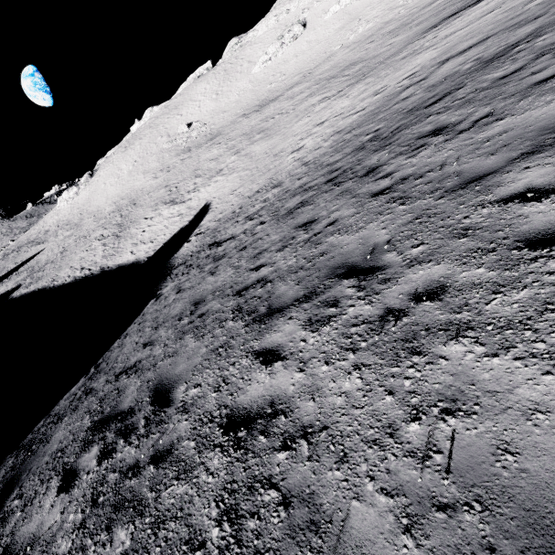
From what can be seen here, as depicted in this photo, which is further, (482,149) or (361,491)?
(482,149)

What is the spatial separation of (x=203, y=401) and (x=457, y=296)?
375 cm

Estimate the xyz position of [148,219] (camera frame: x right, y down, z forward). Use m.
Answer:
(-16.34, -7.29, 37.34)

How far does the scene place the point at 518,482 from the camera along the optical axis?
1.83 meters

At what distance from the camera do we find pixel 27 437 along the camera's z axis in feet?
27.4

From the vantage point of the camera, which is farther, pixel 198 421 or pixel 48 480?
pixel 48 480

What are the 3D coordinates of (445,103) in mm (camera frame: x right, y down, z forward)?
(5293, -5461, 9190)

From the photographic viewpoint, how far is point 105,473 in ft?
14.6

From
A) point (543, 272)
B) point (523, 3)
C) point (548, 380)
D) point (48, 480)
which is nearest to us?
point (548, 380)

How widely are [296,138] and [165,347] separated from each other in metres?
22.7

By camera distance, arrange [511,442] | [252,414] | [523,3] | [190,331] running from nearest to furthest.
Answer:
[511,442]
[252,414]
[190,331]
[523,3]

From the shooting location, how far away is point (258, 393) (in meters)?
3.88

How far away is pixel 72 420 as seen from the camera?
733 cm

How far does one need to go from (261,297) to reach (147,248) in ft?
91.9

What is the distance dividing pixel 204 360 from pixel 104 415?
283cm

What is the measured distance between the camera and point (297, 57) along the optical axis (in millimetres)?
53100

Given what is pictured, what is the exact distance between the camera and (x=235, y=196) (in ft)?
83.8

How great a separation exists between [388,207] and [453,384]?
4278 millimetres

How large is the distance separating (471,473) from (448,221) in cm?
342

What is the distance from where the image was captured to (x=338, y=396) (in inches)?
122

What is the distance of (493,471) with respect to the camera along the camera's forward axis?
1940mm

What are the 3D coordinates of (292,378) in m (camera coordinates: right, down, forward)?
(0.19, 1.29, 3.73)

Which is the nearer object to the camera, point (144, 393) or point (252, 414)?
point (252, 414)
